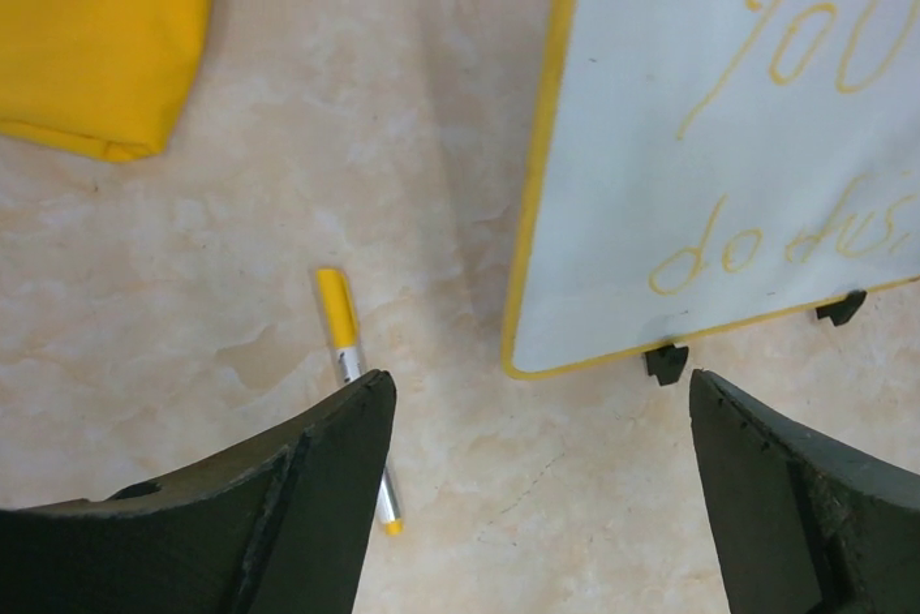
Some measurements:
nearest to gripper (the marker | the yellow cloth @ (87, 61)) ... the marker
left or right from the fingertips to the whiteboard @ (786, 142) ... right
the whiteboard along-axis offset from the fingertips ... 13 cm
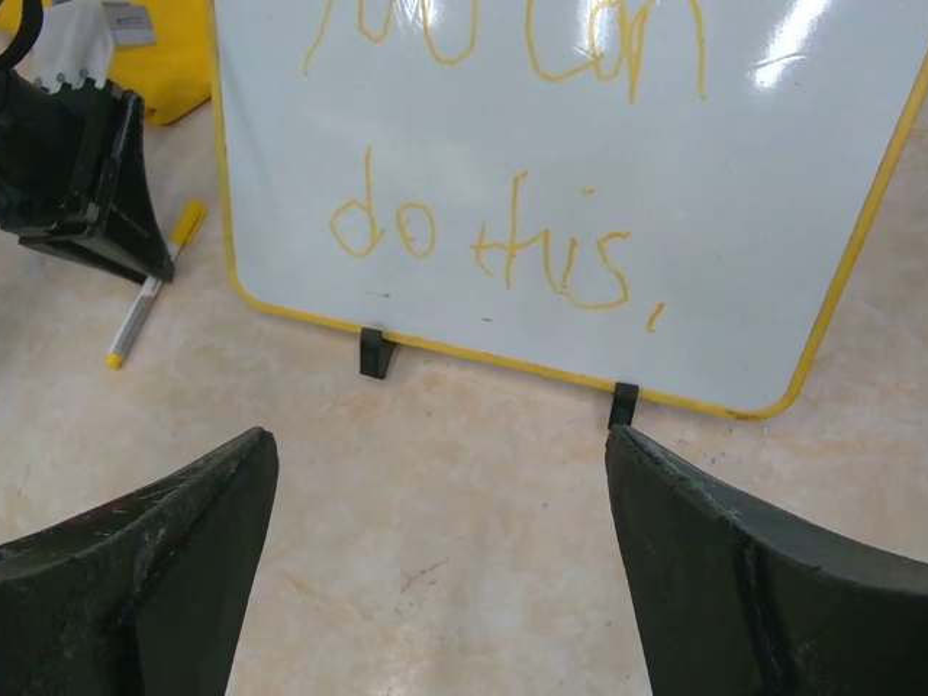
nearest to gripper (the marker | the whiteboard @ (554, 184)) ... the whiteboard
